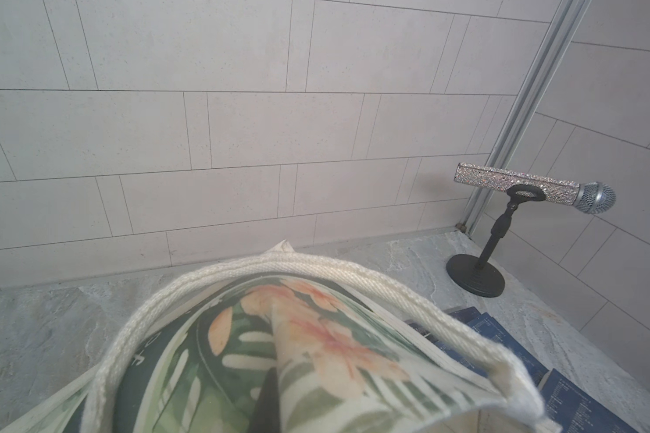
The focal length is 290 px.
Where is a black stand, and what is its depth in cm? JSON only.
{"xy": [473, 274], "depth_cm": 63.7}
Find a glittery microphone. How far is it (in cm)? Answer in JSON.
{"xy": [591, 197], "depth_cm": 48.8}
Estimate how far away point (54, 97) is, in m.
0.426
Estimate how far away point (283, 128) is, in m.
0.548
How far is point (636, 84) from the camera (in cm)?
50.9
